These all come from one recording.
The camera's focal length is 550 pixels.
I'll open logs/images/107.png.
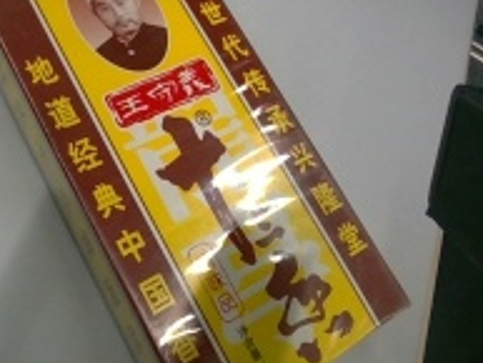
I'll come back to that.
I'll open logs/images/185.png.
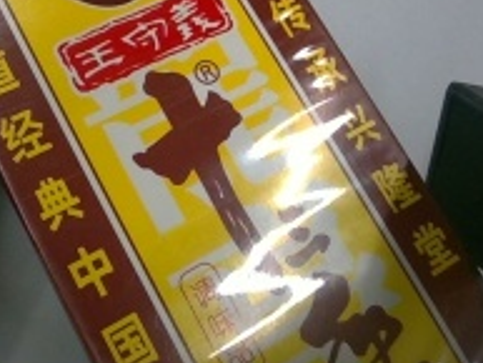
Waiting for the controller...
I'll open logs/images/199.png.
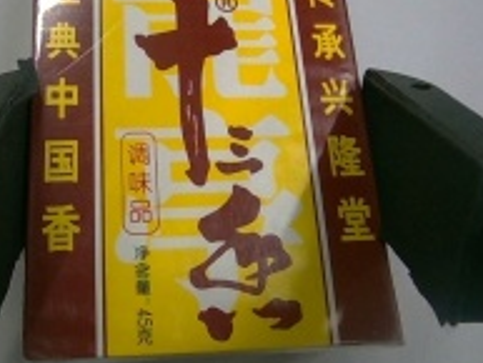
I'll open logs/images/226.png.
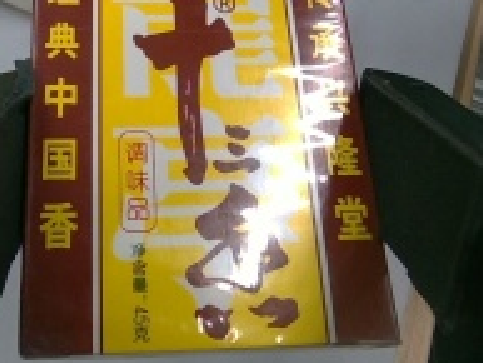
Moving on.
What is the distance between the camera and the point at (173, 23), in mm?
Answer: I'd estimate 90 millimeters.
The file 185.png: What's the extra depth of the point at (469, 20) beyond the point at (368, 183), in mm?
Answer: The point at (469, 20) is farther by 47 millimeters.
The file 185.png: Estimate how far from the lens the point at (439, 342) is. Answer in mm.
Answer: Somewhere near 87 millimeters.
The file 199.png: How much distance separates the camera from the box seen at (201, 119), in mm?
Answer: Roughly 86 millimeters from the viewpoint.
